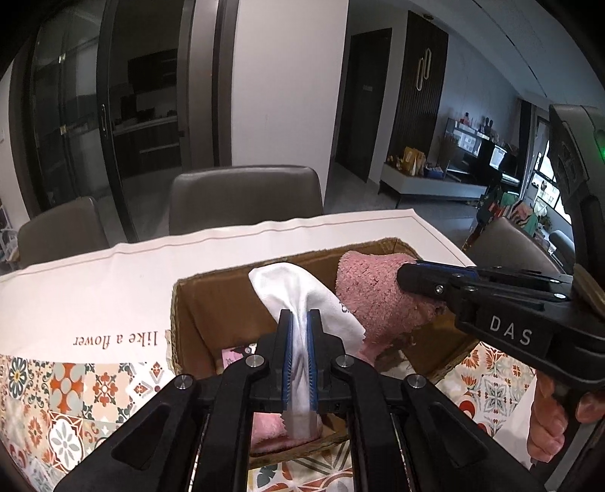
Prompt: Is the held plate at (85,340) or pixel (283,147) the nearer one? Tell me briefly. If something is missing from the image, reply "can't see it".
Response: can't see it

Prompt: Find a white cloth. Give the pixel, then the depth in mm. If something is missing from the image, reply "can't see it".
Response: (287,284), 123 mm

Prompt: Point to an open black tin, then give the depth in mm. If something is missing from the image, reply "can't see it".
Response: can't see it

